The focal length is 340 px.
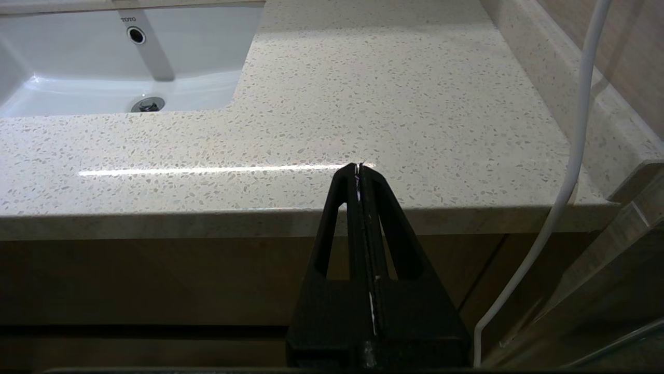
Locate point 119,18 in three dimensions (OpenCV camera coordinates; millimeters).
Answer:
(-309, -243, 475)

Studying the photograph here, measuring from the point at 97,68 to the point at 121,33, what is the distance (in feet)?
0.268

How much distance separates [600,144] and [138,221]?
0.924 feet

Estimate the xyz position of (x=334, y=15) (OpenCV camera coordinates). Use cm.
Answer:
(0.1, -19.9, 38.2)

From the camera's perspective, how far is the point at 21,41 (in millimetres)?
506

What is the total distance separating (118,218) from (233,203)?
73 mm

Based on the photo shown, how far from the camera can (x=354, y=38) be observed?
33.9 cm

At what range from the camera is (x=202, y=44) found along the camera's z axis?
488 millimetres

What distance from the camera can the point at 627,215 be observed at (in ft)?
0.608

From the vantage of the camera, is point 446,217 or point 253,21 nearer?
point 446,217

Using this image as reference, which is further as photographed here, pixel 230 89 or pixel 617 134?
pixel 230 89

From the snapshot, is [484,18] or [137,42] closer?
[484,18]

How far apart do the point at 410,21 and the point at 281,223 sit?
28.1 centimetres

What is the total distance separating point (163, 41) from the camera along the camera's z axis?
488 mm

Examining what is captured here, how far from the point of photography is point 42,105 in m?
0.518

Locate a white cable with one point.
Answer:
[571,171]

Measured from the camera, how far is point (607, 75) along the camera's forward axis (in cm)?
21.0

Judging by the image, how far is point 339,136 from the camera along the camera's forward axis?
233 millimetres
